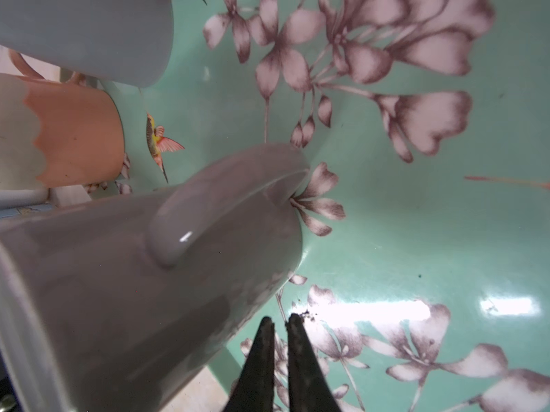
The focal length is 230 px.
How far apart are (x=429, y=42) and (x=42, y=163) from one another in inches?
10.65

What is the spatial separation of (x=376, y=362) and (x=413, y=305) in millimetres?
42

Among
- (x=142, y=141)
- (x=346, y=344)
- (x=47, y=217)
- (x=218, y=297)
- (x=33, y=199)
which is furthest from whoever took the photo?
(x=33, y=199)

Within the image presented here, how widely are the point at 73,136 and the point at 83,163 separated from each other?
2.5cm

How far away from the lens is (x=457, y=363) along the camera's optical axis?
4.52 inches

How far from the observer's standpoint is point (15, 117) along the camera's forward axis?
6.64 inches

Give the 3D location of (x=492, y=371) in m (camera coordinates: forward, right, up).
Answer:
(0.108, 0.100, -0.071)

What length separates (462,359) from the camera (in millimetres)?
113

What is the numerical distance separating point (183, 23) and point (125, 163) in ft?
0.472

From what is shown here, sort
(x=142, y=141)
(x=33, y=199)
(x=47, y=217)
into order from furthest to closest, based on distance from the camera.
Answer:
(x=33, y=199), (x=142, y=141), (x=47, y=217)

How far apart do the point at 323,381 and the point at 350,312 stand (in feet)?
0.272

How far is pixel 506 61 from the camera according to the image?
0.084 m

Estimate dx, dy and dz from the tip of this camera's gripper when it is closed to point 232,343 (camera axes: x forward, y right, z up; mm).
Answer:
(108, -37, -64)

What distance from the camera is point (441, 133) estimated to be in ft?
0.323

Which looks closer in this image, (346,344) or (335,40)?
(335,40)

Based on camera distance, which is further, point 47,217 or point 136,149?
point 136,149

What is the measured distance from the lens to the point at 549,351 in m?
0.096

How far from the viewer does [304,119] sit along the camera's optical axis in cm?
12.9

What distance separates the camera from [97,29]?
13.8 centimetres

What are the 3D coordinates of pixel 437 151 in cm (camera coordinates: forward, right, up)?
(10.0, 7.2, 2.3)

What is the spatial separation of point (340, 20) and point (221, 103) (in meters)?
0.086

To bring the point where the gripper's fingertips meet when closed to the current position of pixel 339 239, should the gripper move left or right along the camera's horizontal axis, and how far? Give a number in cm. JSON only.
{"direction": "right", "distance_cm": 3.6}

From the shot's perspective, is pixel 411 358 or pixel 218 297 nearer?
pixel 218 297

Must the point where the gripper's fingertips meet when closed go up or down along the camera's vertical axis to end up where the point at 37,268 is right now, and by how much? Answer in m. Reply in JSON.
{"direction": "up", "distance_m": 0.032}

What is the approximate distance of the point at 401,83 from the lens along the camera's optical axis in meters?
0.102

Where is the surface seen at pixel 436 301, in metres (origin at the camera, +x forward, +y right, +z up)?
(0.114, 0.079, -0.043)

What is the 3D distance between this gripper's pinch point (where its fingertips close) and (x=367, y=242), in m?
0.064
